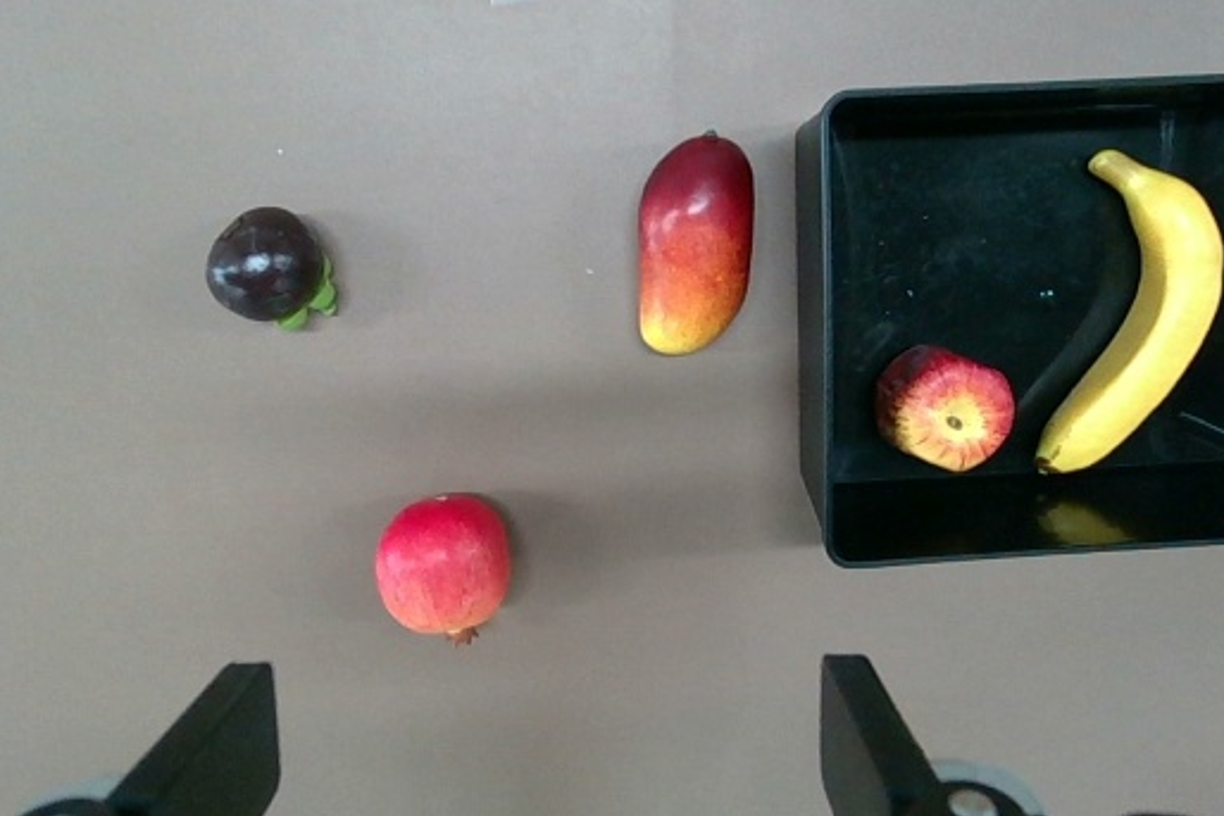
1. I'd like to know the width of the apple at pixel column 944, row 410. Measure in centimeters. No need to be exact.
Around 7 cm, I'd say.
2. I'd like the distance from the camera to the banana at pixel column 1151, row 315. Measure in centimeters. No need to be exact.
The depth is 53 cm.
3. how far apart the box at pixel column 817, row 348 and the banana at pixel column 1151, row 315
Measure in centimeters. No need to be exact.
The distance is about 21 cm.
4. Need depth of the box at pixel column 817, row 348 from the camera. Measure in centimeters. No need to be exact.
That's 48 cm.
